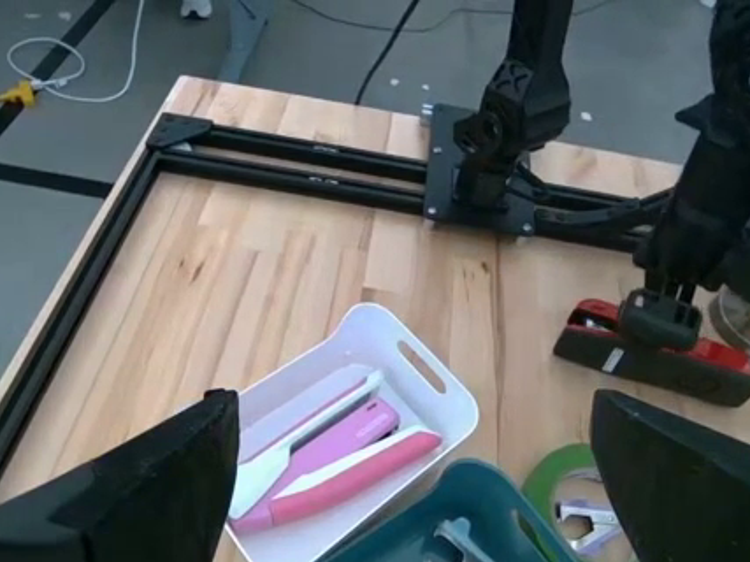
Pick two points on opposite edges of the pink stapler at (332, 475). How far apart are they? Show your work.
True span: about 5.2 cm
Endpoints: (312, 440), (346, 499)
Apparent span = sqrt((346 - 312)^2 + (499 - 440)^2) = 68 px
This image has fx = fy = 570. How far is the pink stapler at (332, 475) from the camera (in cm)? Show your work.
Distance = focal length * true span / apparent span = 570 * 5.2 / 68 = 43.6 cm
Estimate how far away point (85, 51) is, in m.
2.218
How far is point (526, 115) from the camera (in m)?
0.513
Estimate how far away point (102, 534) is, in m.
0.060
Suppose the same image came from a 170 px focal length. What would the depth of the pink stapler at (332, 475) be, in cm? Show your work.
Distance = focal length * true span / apparent span = 170 * 5.2 / 68 = 13.0 cm
